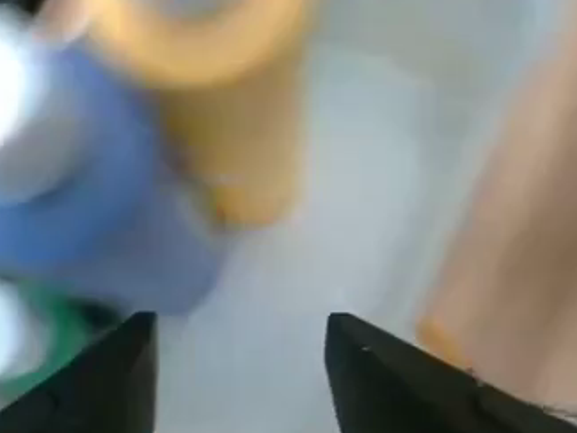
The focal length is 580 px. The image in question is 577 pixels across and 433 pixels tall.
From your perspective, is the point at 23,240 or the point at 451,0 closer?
the point at 23,240

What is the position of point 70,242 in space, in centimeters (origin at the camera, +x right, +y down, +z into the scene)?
(-4.2, 0.5, 10.6)

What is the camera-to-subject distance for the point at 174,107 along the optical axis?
4.99 inches

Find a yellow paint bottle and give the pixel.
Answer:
[215,62]

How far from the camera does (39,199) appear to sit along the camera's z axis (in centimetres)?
10.1

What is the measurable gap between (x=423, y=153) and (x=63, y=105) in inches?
7.26

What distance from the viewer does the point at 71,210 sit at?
10.5 centimetres

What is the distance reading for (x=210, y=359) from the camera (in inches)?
9.21

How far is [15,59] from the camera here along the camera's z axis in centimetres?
9.0

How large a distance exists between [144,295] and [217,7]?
0.10 m

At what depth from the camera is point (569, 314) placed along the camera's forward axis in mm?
240

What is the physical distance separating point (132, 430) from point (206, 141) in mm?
84

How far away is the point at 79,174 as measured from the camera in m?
0.10

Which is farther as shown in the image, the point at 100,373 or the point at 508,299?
the point at 508,299

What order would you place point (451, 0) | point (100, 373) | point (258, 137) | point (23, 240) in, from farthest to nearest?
point (451, 0)
point (258, 137)
point (23, 240)
point (100, 373)

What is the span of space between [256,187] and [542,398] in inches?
5.40

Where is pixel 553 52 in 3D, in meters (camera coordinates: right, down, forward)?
(0.109, -0.069, 0.266)

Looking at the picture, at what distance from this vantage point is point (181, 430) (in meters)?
0.23
